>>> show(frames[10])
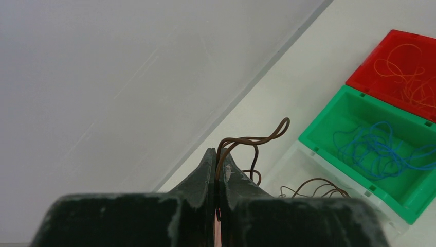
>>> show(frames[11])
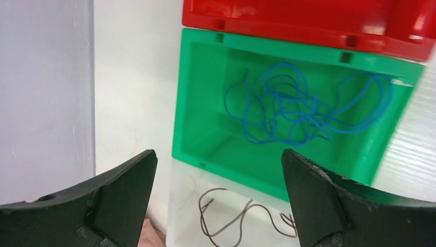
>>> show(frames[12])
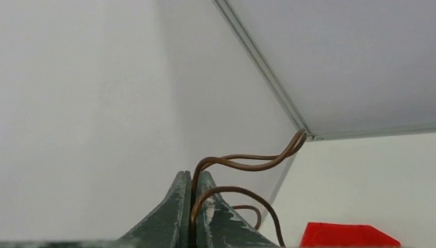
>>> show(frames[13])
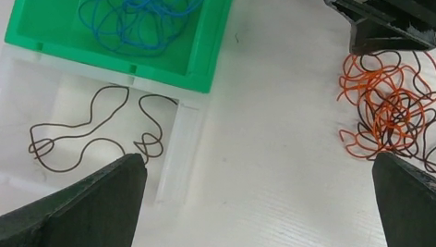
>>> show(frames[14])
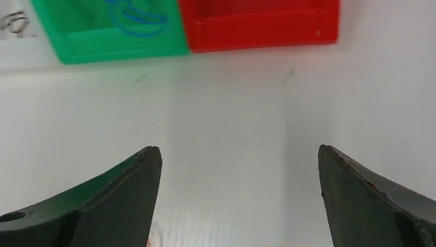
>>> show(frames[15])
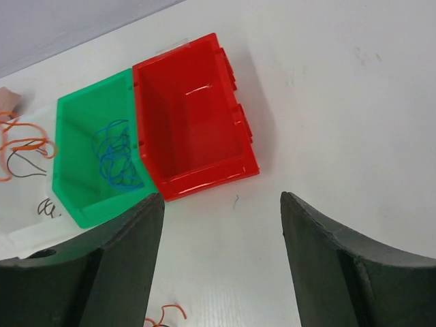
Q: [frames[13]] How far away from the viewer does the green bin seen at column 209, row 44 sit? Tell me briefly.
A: Looks like 37.9 centimetres.
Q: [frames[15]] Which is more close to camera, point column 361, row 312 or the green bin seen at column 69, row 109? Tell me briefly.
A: Should be point column 361, row 312.
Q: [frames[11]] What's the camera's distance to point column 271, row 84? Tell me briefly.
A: Roughly 23.5 centimetres from the viewpoint.
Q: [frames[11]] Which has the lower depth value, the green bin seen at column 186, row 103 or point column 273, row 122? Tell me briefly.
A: The green bin seen at column 186, row 103, it seems.
